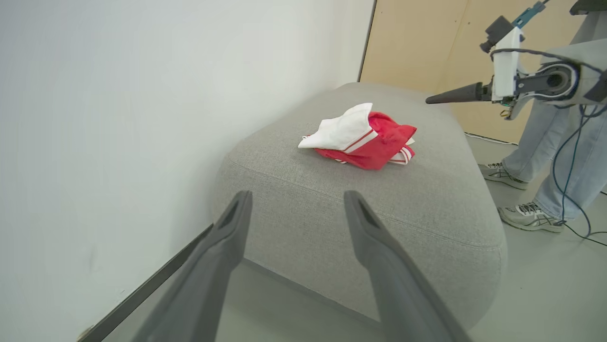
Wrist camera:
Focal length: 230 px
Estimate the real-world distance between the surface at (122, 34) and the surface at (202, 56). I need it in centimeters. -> 15.8 centimeters.
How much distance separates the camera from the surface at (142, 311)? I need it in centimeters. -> 48.4 centimeters.
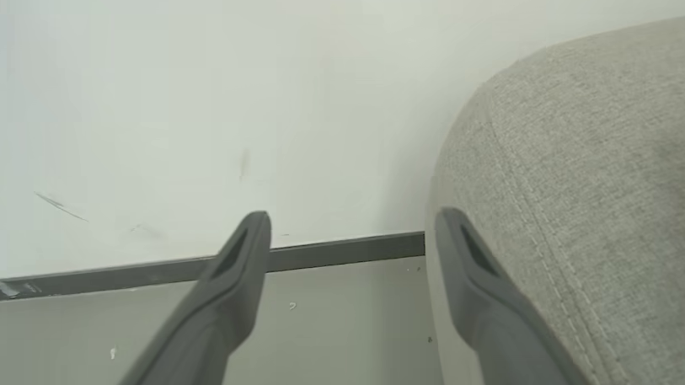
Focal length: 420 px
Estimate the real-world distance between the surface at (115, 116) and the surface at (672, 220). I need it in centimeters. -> 46.7 centimeters.
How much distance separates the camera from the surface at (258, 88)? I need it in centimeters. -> 41.6 centimeters.
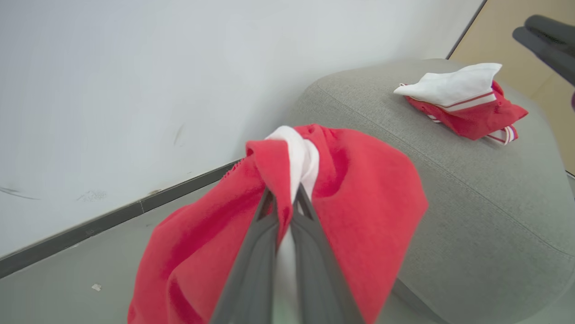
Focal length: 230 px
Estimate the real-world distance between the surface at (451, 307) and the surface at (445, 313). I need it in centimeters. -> 2.1 centimeters.
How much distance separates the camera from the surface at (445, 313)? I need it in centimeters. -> 37.6 centimeters.
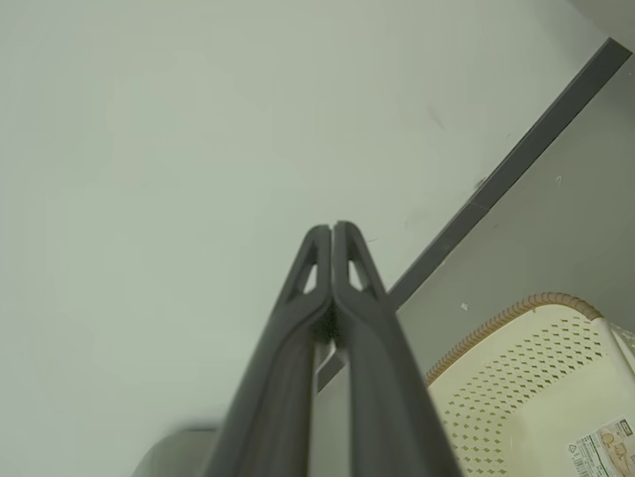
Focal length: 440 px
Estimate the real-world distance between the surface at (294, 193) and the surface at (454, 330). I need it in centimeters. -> 34.2 centimeters.
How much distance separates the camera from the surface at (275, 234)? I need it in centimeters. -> 74.7 centimeters.
